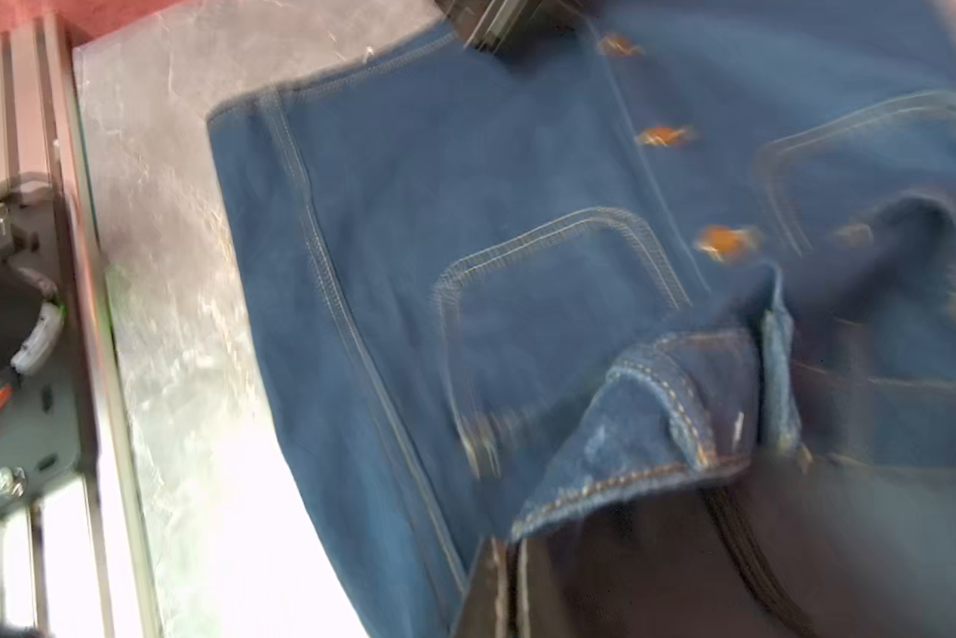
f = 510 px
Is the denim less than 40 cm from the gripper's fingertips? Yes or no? yes
